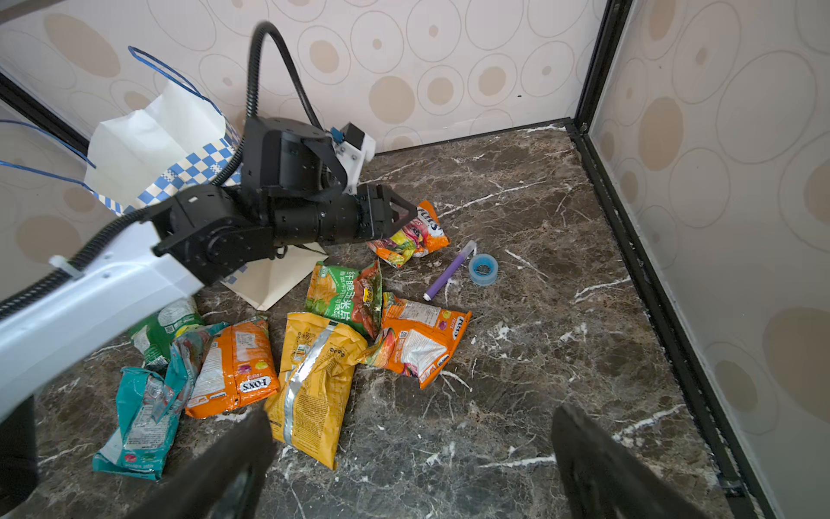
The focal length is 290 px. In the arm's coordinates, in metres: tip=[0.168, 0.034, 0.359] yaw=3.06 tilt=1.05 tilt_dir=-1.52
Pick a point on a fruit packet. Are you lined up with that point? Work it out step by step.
Fruit packet: pixel (344, 298)
Where the gripper would land, going straight down: (471, 451)
Error right in the picture ≈ -0.188 m
Error up in the picture ≈ 0.200 m
Picture right, in the arm's axes = (cos(yaw), sin(yaw)) = (cos(3.06), sin(3.06)) = (-0.997, 0.082)
Picture up, in the arm's axes = (-sin(yaw), cos(yaw)) = (-0.082, -0.997)
Move = error right × picture right + error up × picture up = -0.188 × (-0.997, 0.082) + 0.200 × (-0.082, -0.997) = (0.171, -0.215) m
Goal = tip + move = (0.168, 0.034) + (0.171, -0.215) = (0.339, -0.181) m
Length of the move = √(0.171² + (-0.215)²) = 0.275 m
Lined up (within 0.02 m)? 0.275 ≥ 0.02, so no
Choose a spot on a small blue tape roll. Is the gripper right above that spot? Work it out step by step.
Small blue tape roll: pixel (482, 260)
Where the gripper would land, going straight down: (471, 451)
Error right in the picture ≈ 0.046 m
Error up in the picture ≈ 0.263 m
Picture right, in the arm's axes = (cos(yaw), sin(yaw)) = (cos(3.06), sin(3.06)) = (-0.997, 0.082)
Picture up, in the arm's axes = (-sin(yaw), cos(yaw)) = (-0.082, -0.997)
Move = error right × picture right + error up × picture up = 0.046 × (-0.997, 0.082) + 0.263 × (-0.082, -0.997) = (-0.067, -0.258) m
Goal = tip + move = (0.168, 0.034) + (-0.067, -0.258) = (0.101, -0.224) m
Length of the move = √((-0.067)² + (-0.258)²) = 0.267 m
Lined up (within 0.02 m)? 0.267 ≥ 0.02, so no
